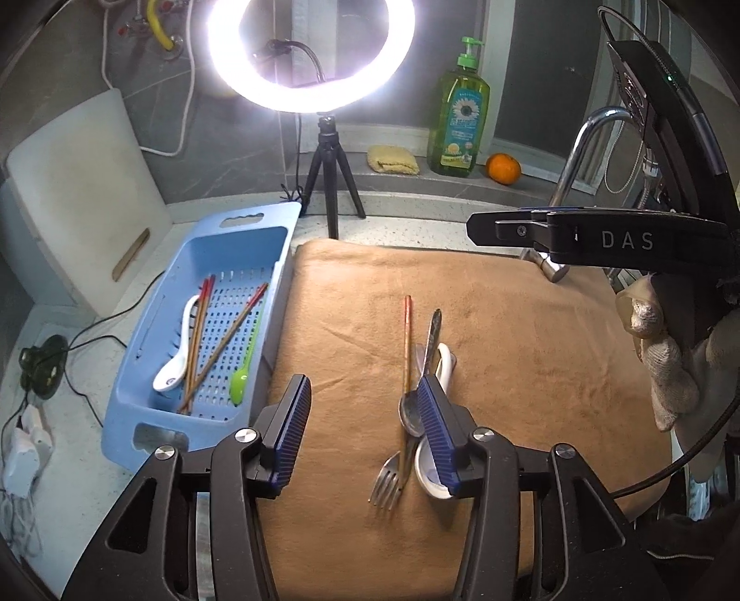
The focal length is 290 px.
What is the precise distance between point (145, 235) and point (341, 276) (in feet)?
1.413

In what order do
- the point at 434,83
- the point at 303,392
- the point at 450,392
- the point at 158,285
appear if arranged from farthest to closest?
1. the point at 434,83
2. the point at 158,285
3. the point at 450,392
4. the point at 303,392

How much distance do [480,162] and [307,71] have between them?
41.9 cm

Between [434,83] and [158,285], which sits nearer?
[158,285]

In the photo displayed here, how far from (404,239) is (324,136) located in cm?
22.6

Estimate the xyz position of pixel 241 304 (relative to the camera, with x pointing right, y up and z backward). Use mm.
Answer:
(-174, 5, -375)

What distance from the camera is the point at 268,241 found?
374 millimetres

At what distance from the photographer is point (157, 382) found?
26.2 centimetres

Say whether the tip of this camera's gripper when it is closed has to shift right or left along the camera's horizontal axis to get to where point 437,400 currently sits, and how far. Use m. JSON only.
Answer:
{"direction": "right", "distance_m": 0.025}

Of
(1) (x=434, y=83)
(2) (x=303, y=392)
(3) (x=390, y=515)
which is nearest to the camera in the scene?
(2) (x=303, y=392)

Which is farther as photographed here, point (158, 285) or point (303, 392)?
point (158, 285)

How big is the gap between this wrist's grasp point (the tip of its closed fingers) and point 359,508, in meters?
0.150

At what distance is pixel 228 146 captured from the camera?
0.416 metres

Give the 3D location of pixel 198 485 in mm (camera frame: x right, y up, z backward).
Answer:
(-49, -52, -61)

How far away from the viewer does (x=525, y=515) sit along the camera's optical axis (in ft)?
0.598

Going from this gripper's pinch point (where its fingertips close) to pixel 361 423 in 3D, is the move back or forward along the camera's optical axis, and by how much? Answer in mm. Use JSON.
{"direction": "forward", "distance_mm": 119}

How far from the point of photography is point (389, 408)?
0.857 ft

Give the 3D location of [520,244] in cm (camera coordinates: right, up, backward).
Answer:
(7.8, 3.2, -12.7)

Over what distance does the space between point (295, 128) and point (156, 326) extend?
0.454 meters

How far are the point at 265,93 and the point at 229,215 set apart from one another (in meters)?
0.197

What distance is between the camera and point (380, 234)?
50.0 cm

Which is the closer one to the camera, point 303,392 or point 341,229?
point 303,392

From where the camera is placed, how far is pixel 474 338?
315 mm

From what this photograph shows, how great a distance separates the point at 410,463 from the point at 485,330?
7.12 inches

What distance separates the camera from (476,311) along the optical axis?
33.9 centimetres

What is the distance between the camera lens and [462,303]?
0.347 metres

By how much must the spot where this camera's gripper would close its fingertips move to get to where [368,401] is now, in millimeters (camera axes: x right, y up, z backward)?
(3, -55, -134)
